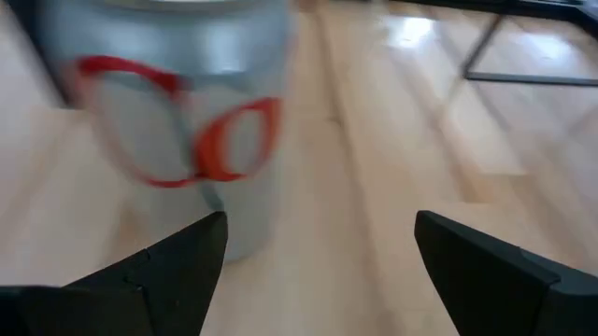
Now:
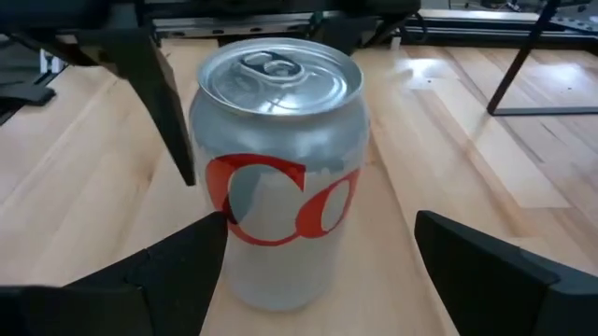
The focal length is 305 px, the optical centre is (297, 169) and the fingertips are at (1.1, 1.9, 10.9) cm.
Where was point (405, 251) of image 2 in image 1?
[356, 211]
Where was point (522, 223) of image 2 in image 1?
[479, 189]
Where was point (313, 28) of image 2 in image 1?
out of view
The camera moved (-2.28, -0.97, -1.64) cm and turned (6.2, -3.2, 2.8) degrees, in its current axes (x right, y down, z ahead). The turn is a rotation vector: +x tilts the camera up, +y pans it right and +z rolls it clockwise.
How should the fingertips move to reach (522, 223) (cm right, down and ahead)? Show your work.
In image 1: (479, 189)
Lens distortion: small, but there's too little parallax to triangulate reliably
Depth by eye: about 21.4 cm
Right of the camera: about 16.1 cm
Down from the camera: about 3.9 cm
From the fingertips = (right, down, depth) - fingertips = (16.1, 3.9, 21.4) - (1.1, 1.9, 10.9) = (15.0, 2.0, 10.5) cm
Between the fingers? no
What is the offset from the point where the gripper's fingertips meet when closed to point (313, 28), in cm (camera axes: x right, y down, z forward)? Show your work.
In image 1: out of view, so can't triangulate
Depth by eye: about 14.8 cm
Right of the camera = (x - centre x) * depth / focal length = (313 - 297) * 14.8 / 305 = 0.8 cm
Down from the camera = (y - centre y) * depth / focal length = (28 - 169) * 14.8 / 305 = -6.8 cm
From the fingertips = (right, down, depth) - fingertips = (0.8, -6.8, 14.8) - (1.1, 1.9, 10.9) = (-0.3, -8.7, 3.9) cm
Between the fingers? no
